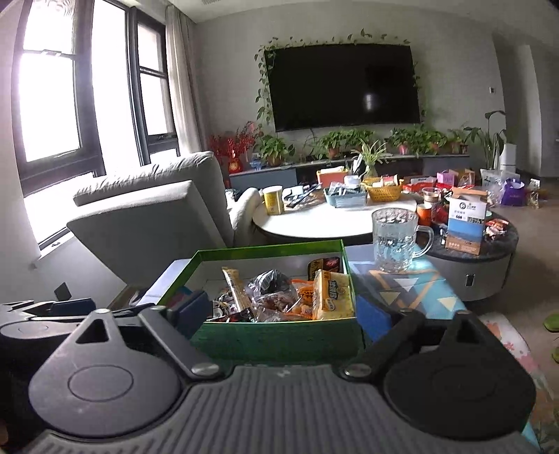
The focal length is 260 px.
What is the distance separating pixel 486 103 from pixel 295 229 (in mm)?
3220

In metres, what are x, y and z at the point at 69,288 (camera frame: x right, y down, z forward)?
(-1.042, 0.273, 0.926)

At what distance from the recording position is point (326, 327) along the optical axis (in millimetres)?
268

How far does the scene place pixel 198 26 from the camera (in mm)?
2147

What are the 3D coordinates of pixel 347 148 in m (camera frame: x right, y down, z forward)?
(0.658, -0.858, 2.496)

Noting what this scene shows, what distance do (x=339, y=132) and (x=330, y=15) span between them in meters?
1.39

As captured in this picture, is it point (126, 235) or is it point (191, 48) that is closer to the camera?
point (126, 235)

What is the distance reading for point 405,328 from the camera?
7.4cm

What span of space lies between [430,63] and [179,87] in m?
2.71

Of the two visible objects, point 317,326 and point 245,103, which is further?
point 245,103

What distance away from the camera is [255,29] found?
214.5 cm

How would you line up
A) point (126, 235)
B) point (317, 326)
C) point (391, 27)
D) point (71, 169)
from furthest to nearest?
point (391, 27)
point (71, 169)
point (126, 235)
point (317, 326)

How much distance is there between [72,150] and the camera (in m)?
1.07

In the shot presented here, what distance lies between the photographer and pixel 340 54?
7.160ft

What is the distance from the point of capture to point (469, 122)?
2.31 meters

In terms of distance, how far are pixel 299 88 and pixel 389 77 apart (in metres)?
0.99

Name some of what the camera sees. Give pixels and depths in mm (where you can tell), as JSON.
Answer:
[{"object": "yellow packet", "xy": [330, 295], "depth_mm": 307}, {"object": "dark side table", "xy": [489, 258], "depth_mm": 713}, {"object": "glass mug", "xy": [397, 239]}]

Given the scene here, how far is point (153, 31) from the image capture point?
5.834 ft
